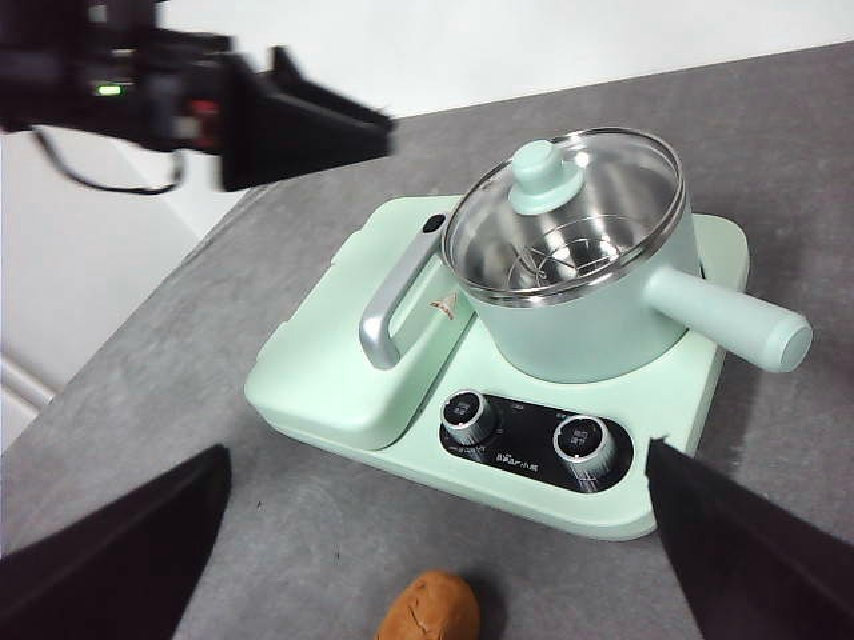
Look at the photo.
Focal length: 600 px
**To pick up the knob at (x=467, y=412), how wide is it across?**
3.2 cm.

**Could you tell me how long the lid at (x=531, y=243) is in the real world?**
15.2 cm.

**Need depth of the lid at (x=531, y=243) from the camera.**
40.5 cm.

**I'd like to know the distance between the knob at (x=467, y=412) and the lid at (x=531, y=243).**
12.1 cm.

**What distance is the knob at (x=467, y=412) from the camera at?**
39.5 cm.

